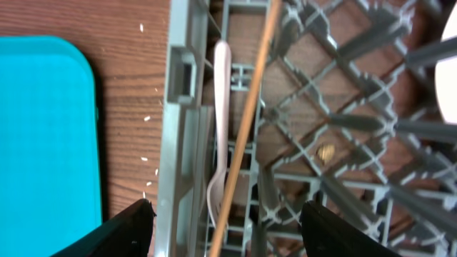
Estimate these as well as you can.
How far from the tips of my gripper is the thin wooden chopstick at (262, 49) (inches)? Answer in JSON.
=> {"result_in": 5.6}
